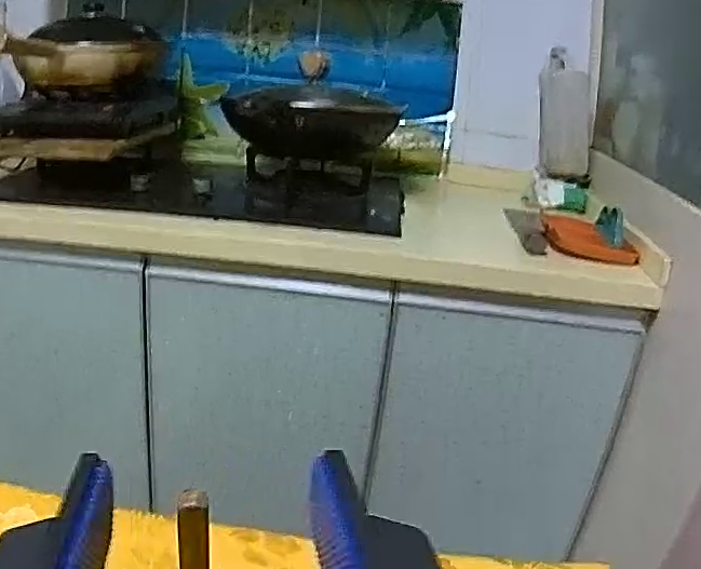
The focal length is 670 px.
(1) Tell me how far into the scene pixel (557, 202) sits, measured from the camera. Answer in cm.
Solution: 125.6 centimeters
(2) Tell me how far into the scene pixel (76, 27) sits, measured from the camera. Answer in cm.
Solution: 104.3 centimeters
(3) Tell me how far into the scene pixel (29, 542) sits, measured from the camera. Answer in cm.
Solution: 8.3 centimeters
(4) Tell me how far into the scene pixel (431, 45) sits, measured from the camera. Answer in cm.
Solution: 133.3 centimeters
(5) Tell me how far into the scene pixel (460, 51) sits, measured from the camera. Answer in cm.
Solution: 133.1 centimeters
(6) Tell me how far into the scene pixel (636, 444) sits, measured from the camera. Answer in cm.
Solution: 89.0 centimeters
